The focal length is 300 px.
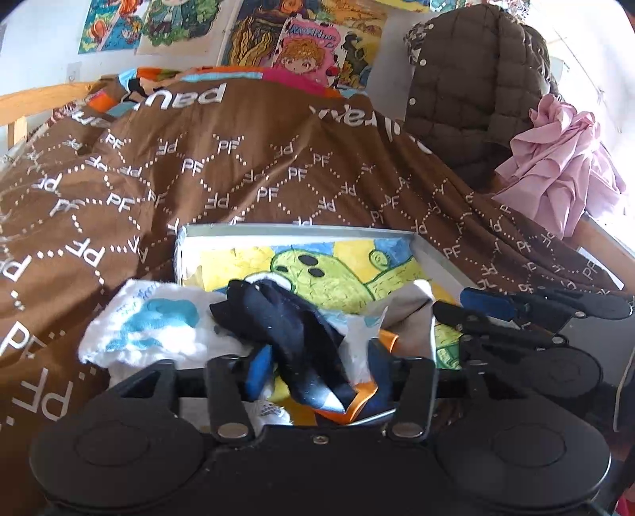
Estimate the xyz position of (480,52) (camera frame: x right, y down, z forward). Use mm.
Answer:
(442, -616, 560)

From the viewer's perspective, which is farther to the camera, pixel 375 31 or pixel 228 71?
pixel 375 31

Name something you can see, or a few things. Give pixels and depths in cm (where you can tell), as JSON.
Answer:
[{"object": "pink garment", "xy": [564, 182], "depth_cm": 43.4}, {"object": "bedspread", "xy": [238, 167], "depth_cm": 41.2}, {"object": "wall", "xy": [595, 60]}, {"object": "dark sock", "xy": [293, 337], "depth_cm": 16.0}]

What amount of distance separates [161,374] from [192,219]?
0.999ft

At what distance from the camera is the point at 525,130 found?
1.736 feet

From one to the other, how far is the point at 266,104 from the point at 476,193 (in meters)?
0.448

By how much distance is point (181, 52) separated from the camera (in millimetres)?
679

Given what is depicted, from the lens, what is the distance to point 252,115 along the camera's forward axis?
47.3 cm

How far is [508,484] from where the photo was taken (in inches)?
1.45

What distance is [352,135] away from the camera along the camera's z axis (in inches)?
21.80

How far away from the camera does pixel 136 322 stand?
0.133m

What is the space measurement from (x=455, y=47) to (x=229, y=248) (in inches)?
32.71

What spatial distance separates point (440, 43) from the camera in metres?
0.622

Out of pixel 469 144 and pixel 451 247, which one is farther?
pixel 469 144

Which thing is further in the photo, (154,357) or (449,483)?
(154,357)

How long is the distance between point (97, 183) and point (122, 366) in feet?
0.864

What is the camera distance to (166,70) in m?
0.646

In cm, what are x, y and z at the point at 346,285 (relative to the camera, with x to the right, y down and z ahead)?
(2.9, 1.3, 35.0)
